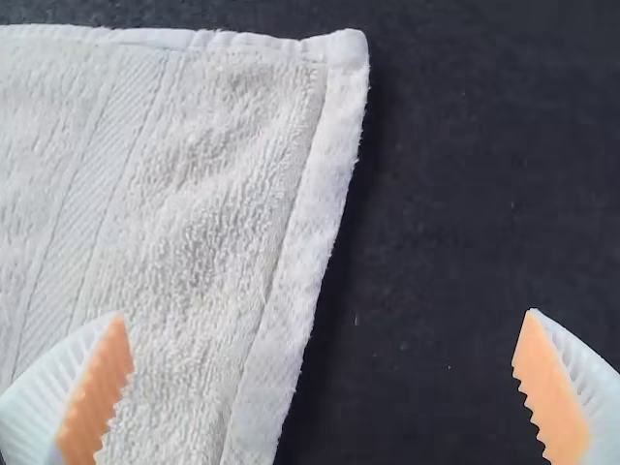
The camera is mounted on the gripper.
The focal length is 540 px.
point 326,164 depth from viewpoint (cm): 16.0
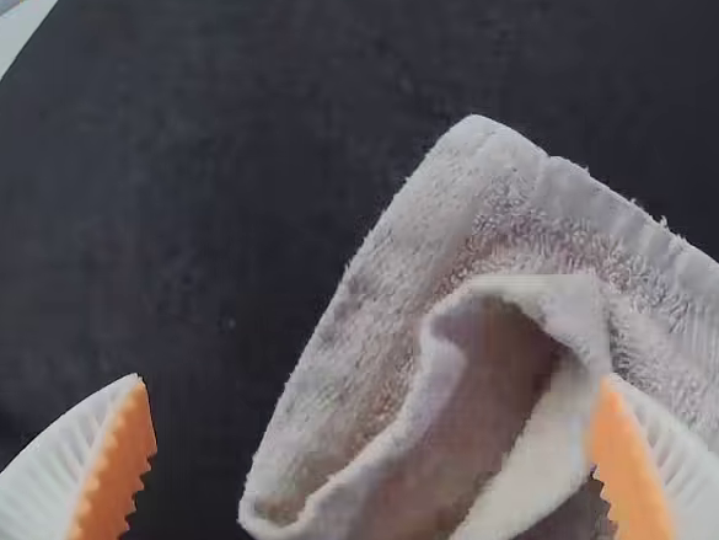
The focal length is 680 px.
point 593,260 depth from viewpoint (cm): 16.5
